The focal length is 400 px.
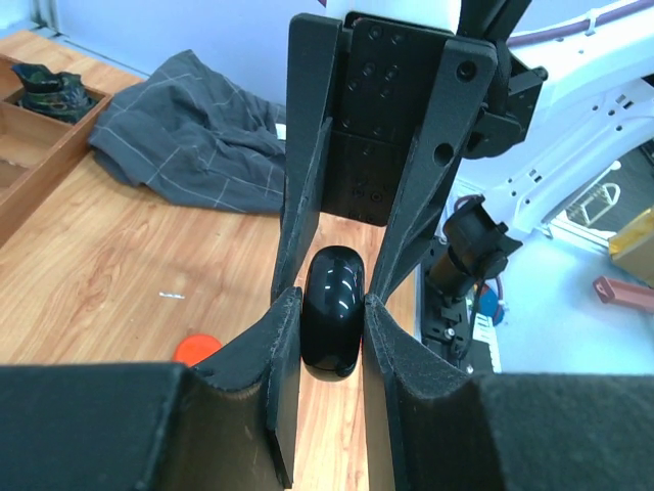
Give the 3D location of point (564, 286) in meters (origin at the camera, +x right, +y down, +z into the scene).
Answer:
(0.416, 0.068, 0.713)

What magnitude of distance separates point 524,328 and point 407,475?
2.011 feet

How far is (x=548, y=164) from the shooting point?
17.31 inches

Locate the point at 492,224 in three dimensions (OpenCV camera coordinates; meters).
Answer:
(0.189, -0.029, 0.475)

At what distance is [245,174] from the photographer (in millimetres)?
560

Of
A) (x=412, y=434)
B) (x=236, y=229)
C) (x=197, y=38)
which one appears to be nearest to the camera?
(x=412, y=434)

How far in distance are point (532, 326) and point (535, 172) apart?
276 millimetres

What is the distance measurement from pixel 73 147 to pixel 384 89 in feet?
1.50

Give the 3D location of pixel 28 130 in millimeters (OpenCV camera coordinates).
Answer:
(-373, -145, 481)

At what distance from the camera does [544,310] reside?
64.8 centimetres

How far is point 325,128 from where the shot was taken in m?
0.17

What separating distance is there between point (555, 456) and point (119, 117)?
0.57 meters

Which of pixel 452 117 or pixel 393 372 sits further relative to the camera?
pixel 452 117

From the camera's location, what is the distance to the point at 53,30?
0.70 metres

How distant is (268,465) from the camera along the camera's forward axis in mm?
73

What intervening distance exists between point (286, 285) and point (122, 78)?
653 mm

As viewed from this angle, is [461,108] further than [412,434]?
Yes

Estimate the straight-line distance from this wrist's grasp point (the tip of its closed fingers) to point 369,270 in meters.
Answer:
0.42

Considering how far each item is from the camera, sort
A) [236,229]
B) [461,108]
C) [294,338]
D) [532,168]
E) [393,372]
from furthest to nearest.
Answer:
[236,229]
[532,168]
[461,108]
[294,338]
[393,372]

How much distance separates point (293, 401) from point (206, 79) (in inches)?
24.30

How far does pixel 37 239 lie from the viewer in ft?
1.38

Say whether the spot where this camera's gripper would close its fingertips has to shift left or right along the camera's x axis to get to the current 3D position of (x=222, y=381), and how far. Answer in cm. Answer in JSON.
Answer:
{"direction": "left", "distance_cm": 1.8}

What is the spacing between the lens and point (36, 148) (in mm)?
488

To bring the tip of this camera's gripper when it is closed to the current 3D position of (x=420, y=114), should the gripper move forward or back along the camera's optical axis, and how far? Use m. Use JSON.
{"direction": "forward", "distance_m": 0.029}

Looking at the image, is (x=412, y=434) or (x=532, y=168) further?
(x=532, y=168)

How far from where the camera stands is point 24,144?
48.5 centimetres

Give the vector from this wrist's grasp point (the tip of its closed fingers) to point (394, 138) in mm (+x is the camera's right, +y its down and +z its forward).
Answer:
(30, -71, 39)
